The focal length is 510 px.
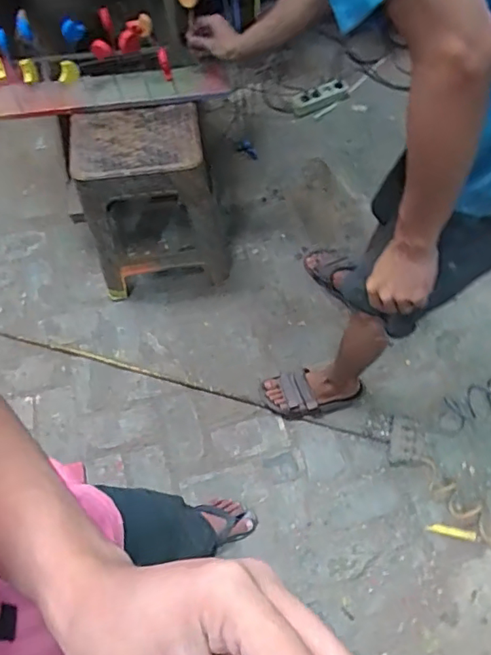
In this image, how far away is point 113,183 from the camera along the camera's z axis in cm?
112.4

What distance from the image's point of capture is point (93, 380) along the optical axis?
1.435m

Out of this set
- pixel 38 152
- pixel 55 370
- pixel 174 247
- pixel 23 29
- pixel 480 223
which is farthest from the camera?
pixel 38 152

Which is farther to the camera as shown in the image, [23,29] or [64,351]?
[64,351]

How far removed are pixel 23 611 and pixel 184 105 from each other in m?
1.100

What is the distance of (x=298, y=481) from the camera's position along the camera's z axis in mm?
1317

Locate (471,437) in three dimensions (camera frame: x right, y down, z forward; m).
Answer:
(0.591, 0.286, 1.341)

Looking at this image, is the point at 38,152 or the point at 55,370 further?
the point at 38,152

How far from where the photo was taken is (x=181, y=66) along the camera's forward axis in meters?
1.251

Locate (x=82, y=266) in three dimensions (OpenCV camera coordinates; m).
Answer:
(-0.496, -0.185, 1.566)

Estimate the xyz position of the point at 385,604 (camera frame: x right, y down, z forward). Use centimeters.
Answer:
(33.3, 66.0, 122.3)

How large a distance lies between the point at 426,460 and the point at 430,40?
107.6cm

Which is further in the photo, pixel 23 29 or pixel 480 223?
pixel 23 29

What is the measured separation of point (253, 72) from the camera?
1745mm

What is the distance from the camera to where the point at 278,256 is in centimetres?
157.5

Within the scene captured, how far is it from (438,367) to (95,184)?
1008mm

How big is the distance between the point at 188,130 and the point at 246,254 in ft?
1.674

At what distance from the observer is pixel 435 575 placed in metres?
1.239

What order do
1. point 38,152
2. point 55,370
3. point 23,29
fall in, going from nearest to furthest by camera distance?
point 23,29 < point 55,370 < point 38,152

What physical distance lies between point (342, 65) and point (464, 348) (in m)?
1.121

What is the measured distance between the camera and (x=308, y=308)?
4.902 feet

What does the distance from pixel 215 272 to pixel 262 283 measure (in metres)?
0.144

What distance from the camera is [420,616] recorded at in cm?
121.1
